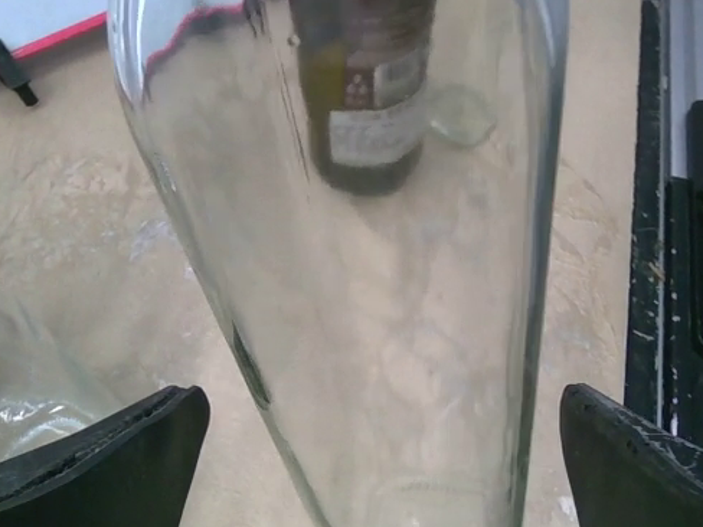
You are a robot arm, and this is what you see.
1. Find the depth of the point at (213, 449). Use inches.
12.1 in
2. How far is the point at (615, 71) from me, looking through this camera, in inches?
17.8 in
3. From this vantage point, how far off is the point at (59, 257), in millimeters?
372 mm
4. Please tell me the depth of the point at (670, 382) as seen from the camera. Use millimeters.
313 mm
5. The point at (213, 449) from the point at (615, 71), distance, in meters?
0.384 m
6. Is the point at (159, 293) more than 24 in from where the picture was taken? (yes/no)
no
